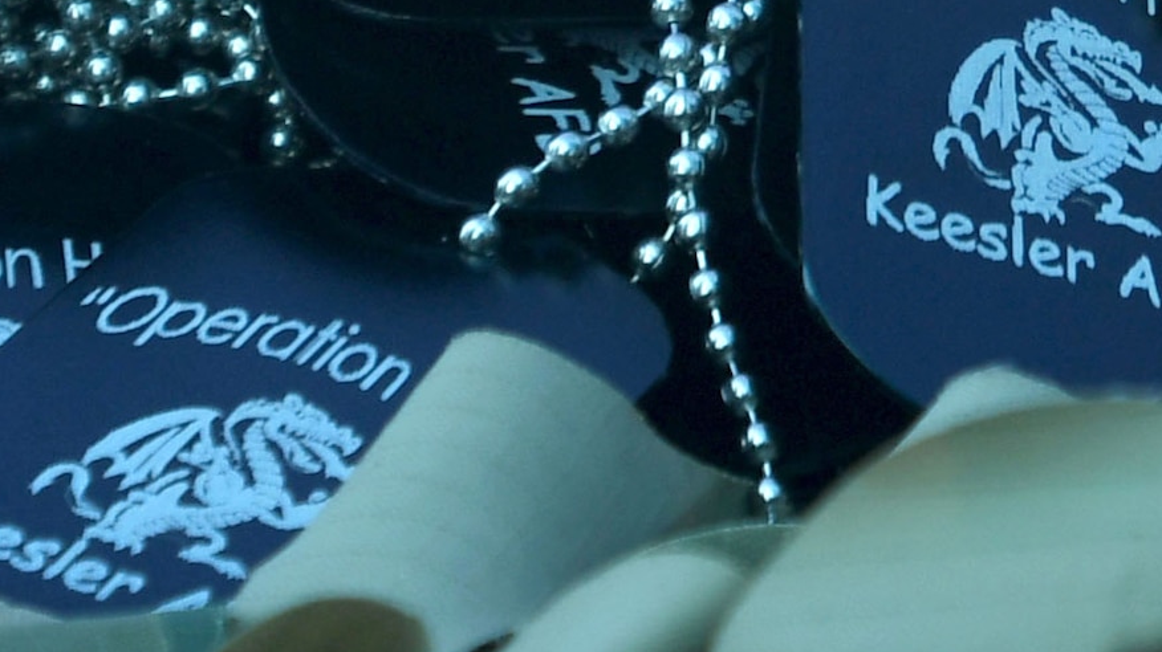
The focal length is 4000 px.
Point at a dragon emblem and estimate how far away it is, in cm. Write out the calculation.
Position in the image: (207, 475)
Opposite edges: (29, 488), (358, 448)
Span in pixels = sqrt((358 - 29)**2 + (488 - 448)**2) = 331 px
Actual span ~ 1.6 cm
Depth = focal length * actual span / span in pixels = 4000 * 1.6 / 331 = 19.3 cm
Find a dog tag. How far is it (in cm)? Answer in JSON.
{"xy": [204, 400], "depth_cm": 19.8}
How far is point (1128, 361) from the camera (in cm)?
19.5
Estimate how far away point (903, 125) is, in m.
0.201
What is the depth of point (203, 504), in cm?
19.4
